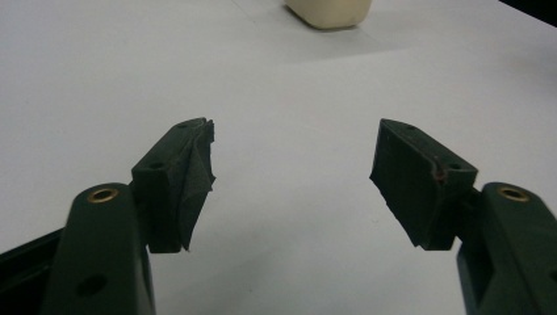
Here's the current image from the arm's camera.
From where the picture was taken, pixel (248,206) is about 14.9 cm away.
The range from the camera to pixel (220,271) is 12.5 cm.
Checking pixel (199,74) against pixel (423,256), the one with less depth is pixel (423,256).
Pixel (368,236) has a depth from the camera of 15.0 cm.
The distance separating pixel (220,271) and pixel (217,163) is roughly 6.1 cm.
From the lens, pixel (217,163) is about 16.4 cm away.
The camera sees pixel (225,151) at a depth of 17.1 cm.
distance from pixel (248,206) to pixel (368,236) is roughly 6.5 cm
